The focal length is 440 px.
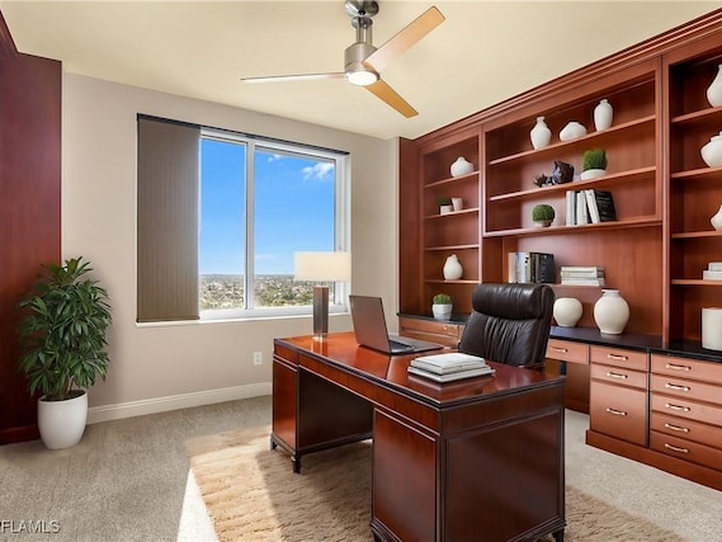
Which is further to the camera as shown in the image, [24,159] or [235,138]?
[235,138]

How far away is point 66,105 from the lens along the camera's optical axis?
125 inches

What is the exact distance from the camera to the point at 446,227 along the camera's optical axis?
479 cm

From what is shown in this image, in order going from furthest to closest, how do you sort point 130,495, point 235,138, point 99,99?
1. point 235,138
2. point 99,99
3. point 130,495

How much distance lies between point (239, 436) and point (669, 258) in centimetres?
298

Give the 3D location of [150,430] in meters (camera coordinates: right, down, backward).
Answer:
(-1.44, 1.10, -3.07)

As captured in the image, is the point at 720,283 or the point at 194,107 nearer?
the point at 720,283

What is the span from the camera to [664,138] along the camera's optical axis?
104 inches

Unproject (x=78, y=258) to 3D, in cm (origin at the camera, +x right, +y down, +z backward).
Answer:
(-200, -9, -318)

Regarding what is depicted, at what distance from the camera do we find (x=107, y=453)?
2.68m

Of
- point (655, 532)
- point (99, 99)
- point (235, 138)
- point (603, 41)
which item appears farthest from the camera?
point (235, 138)

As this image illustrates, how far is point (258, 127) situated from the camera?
3.96 meters

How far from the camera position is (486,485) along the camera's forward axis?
59.1 inches

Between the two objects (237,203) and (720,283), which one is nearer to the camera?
(720,283)

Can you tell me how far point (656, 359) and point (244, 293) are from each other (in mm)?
3175

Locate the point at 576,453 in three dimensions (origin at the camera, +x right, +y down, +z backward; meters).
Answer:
(1.33, 1.12, -2.63)

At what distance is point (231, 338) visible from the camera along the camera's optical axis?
12.5 feet

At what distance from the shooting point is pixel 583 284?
3271 mm

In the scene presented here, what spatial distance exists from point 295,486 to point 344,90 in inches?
110

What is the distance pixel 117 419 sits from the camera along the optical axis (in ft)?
10.8

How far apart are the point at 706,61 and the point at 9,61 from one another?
14.5 feet

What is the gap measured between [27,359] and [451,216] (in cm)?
373

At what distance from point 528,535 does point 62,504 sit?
6.85 ft
